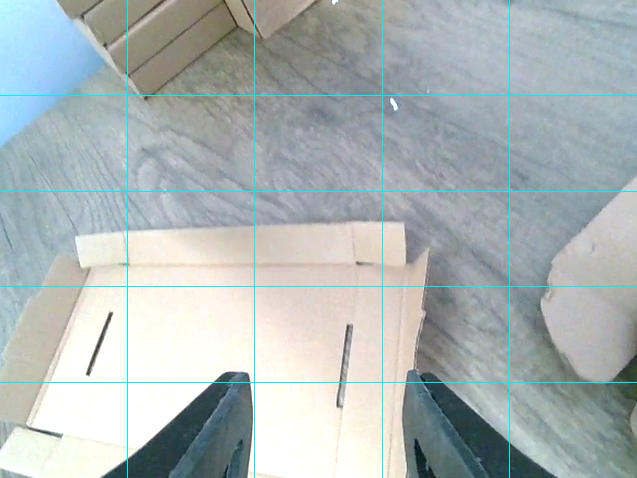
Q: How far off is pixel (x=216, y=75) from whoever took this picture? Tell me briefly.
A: About 45.6 centimeters from the camera.
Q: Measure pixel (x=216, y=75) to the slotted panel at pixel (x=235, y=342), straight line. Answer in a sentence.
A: The distance is about 30.1 centimeters.
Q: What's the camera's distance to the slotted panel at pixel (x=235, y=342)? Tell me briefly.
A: Estimated at 28.8 centimeters.
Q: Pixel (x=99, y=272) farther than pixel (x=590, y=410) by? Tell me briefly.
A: 16.0 centimeters more distance.
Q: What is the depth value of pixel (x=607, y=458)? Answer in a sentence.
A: The depth is 19.3 centimeters.
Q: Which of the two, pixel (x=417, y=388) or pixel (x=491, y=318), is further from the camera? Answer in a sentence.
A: Pixel (x=491, y=318) sits farther back.
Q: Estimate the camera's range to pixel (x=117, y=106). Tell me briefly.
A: Somewhere near 49.2 centimeters.
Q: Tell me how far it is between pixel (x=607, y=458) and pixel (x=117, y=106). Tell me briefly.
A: 53.5 centimeters
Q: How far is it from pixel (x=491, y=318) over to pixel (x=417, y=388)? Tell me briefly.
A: Roughly 17.5 centimeters.
